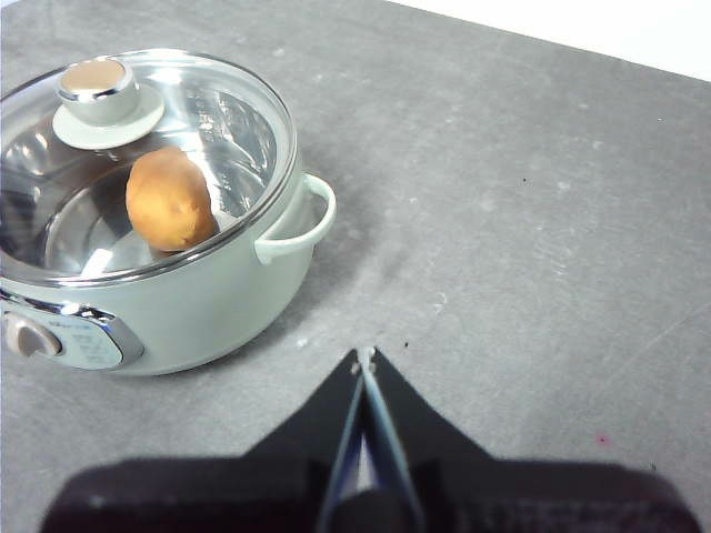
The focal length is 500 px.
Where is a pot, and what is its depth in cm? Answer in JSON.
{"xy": [94, 300], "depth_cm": 29.7}
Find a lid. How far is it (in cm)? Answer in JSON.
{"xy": [68, 233], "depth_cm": 42.6}
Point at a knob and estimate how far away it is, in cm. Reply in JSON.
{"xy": [28, 338], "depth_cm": 31.3}
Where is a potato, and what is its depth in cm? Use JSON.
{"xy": [167, 189], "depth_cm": 37.4}
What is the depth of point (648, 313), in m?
0.430
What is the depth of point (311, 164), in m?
0.546
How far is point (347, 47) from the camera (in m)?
0.689
